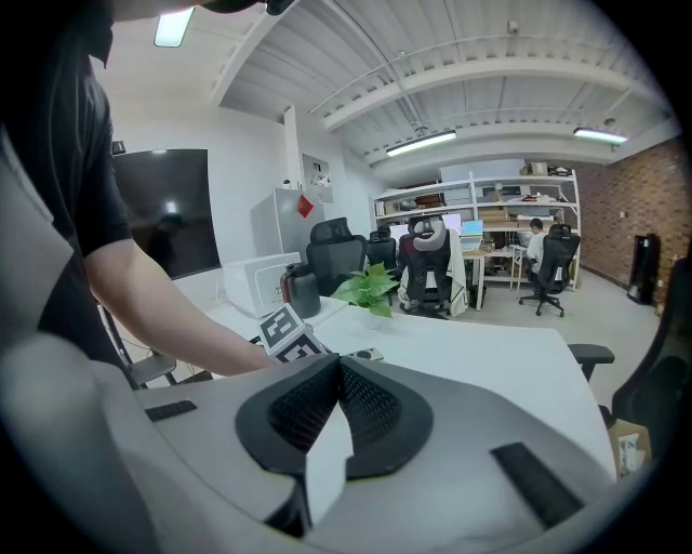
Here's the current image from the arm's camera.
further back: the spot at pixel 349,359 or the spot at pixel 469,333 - the spot at pixel 469,333
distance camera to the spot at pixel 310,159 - 67.8 inches
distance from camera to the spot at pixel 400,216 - 119.6 inches
